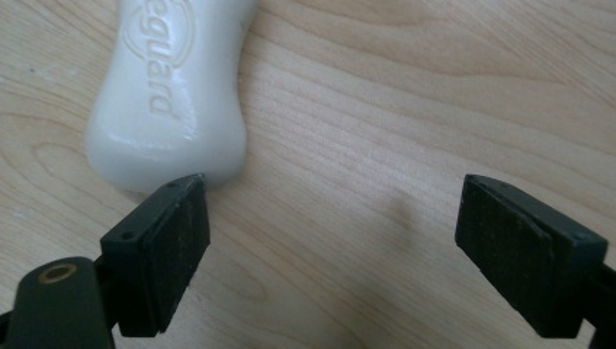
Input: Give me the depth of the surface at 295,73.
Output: Approx. 12.5 centimetres
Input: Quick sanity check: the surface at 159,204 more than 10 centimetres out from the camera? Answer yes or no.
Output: No
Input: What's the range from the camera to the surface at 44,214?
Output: Approx. 11.6 centimetres
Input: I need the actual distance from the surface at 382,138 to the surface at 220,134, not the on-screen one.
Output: Approx. 6.2 centimetres
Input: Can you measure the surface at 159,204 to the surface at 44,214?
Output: Approx. 7.6 centimetres
